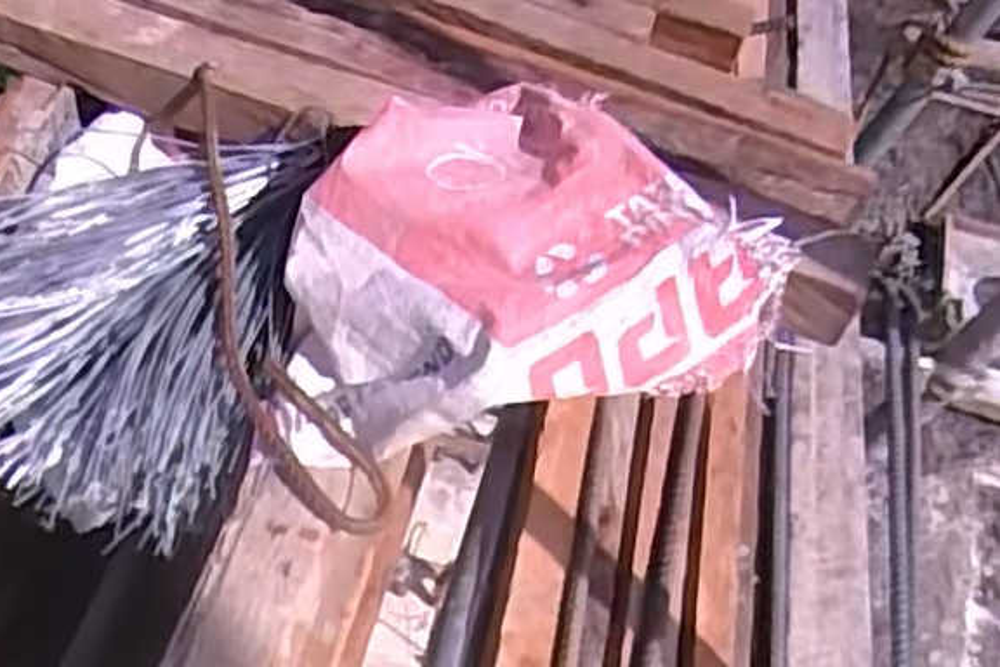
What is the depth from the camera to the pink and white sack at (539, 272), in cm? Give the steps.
Opposite edges: (285, 266), (793, 266)
Physical size across the view ≈ 28.4 cm
Size in pixels = 793 − 285 = 508 px
Focal length ≈ 1120 px
Distance = focal length × physical size ÷ size in pixels = 1120 × 28.4 ÷ 508 = 62.6 cm
